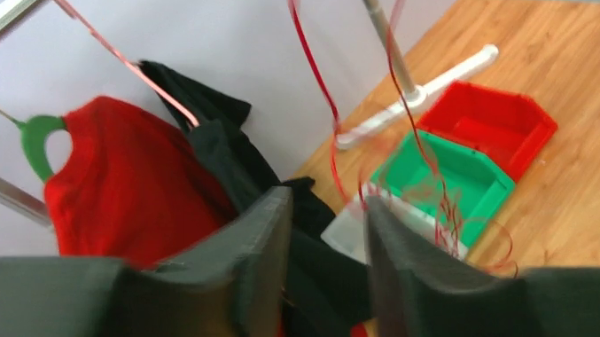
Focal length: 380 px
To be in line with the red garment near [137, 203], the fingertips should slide 21.5 cm to the left.
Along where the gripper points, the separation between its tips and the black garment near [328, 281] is 5.8 cm.
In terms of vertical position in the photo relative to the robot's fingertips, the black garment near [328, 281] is further down.
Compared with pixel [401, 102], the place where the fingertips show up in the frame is lower.
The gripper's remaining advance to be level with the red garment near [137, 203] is 14.4 cm.
